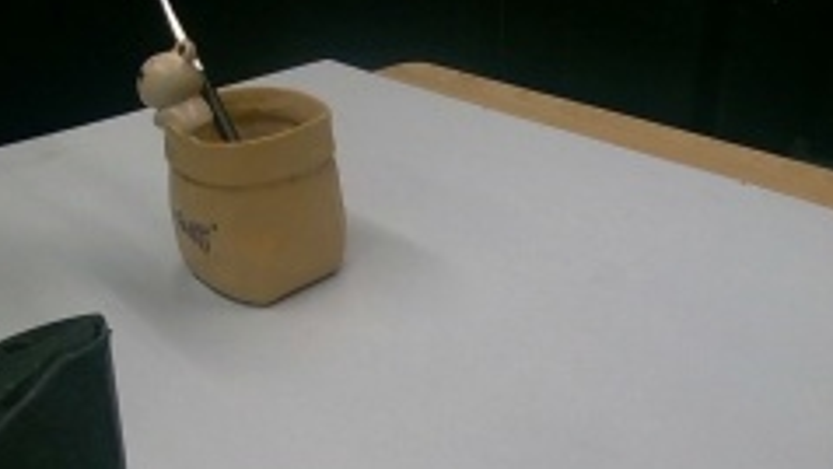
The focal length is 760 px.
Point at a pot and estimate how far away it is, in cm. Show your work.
Location: (257, 194)
Edges: (174, 206), (337, 184)
Apparent span = √((337 − 174)² + (206 − 184)²) = 164 px
Physical span ≈ 7.2 cm
Distance = focal length × physical span ÷ apparent span = 760 × 7.2 ÷ 164 = 33.4 cm
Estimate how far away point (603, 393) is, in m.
0.28
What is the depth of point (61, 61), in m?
0.86
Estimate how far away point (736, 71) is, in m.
1.49
